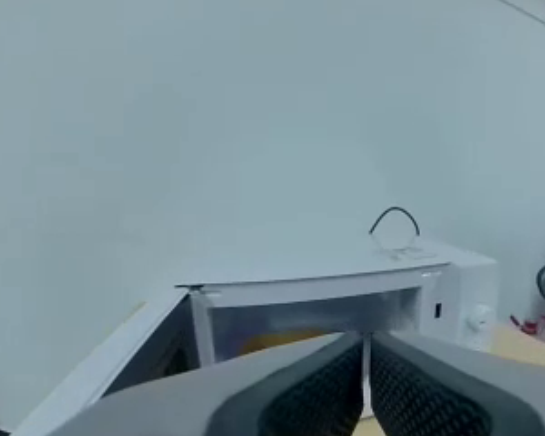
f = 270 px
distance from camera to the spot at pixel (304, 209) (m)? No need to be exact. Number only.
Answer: 0.85
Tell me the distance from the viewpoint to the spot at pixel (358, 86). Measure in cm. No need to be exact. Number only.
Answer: 82
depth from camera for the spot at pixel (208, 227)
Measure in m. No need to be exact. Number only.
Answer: 0.84
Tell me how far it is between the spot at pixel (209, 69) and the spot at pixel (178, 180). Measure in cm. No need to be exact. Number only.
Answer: 34
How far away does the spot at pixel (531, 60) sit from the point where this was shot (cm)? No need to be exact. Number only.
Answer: 81
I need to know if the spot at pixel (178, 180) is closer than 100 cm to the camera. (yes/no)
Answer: Yes
